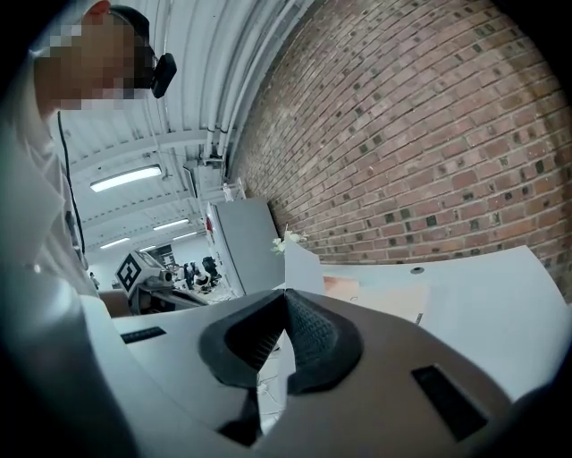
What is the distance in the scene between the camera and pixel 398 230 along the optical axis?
0.532 metres

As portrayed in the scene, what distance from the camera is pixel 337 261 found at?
0.902 meters

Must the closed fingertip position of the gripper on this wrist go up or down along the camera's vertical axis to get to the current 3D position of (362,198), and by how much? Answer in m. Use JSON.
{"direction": "up", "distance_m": 0.197}

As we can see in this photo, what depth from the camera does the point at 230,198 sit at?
127.6cm

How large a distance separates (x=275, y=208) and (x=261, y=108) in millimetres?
1081

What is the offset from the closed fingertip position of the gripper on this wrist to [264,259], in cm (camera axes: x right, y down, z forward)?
(-19.6, 26.8, 112.4)

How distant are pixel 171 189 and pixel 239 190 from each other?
99.48 inches

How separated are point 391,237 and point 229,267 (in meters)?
1.200

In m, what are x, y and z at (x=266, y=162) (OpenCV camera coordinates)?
(-0.197, -0.655, 1.317)

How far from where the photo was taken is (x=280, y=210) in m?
1.343

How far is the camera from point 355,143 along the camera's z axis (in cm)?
58.4

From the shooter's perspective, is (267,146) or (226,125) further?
(226,125)

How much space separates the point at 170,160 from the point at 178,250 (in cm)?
380.6

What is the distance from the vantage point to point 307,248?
3.773ft

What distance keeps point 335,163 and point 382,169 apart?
27.3cm

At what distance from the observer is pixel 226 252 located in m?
1.084

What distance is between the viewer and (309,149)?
2.740 ft

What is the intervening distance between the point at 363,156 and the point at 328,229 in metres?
0.497

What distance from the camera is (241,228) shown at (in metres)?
1.196

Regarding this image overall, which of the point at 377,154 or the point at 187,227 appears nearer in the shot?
the point at 377,154

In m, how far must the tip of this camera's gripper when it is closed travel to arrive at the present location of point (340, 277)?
0.583

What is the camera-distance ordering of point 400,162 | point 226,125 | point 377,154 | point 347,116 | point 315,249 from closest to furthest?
point 400,162 → point 377,154 → point 347,116 → point 315,249 → point 226,125

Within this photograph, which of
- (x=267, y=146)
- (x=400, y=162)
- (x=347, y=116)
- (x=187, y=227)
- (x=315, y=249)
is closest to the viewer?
(x=400, y=162)

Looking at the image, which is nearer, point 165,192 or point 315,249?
point 315,249

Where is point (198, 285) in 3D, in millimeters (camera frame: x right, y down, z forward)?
(-3457, 2398, 4575)

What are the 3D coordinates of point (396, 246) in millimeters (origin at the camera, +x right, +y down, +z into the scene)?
(543, 103, 552)

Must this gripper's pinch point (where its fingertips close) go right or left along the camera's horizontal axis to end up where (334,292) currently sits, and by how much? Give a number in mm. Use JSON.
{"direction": "right", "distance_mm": 234}
